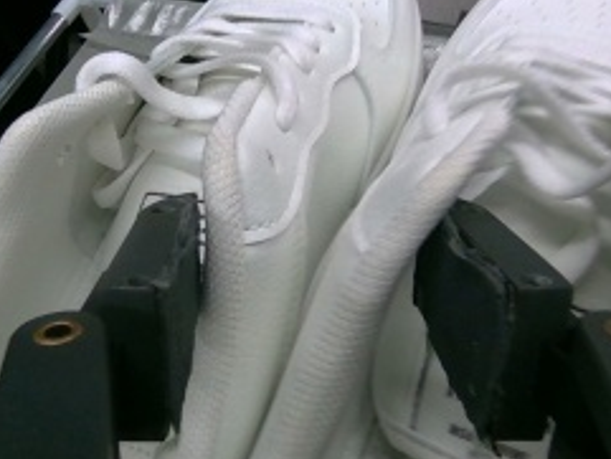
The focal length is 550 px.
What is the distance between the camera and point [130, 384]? Its depth is about 7.4 cm.
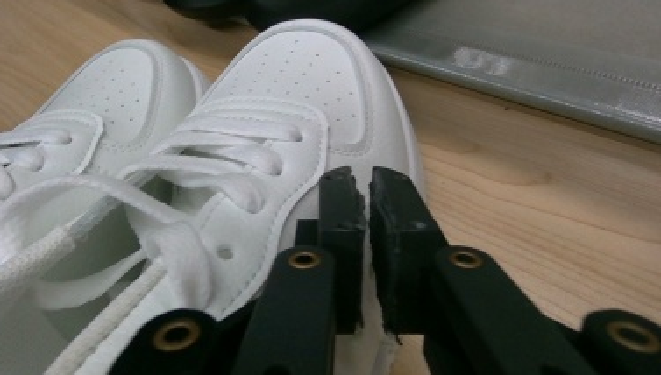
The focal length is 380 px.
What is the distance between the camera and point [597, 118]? Its depth is about 17.0 cm.
